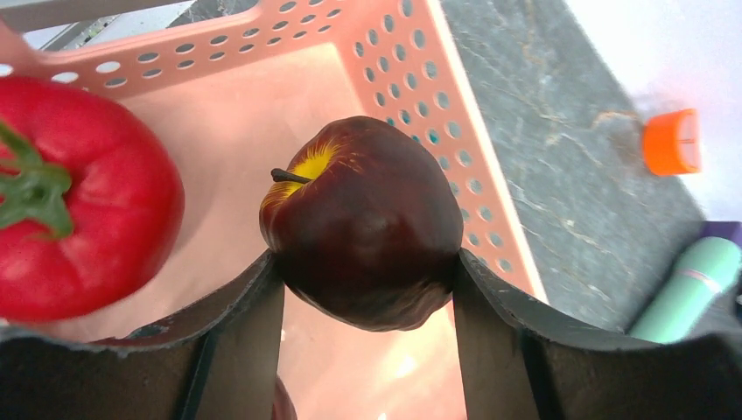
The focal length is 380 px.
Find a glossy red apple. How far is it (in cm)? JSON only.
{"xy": [361, 223], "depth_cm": 11.1}
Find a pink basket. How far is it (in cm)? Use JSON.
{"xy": [235, 82], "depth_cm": 20.0}
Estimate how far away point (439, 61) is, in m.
0.170
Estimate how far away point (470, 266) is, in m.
0.120
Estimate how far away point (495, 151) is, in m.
0.288
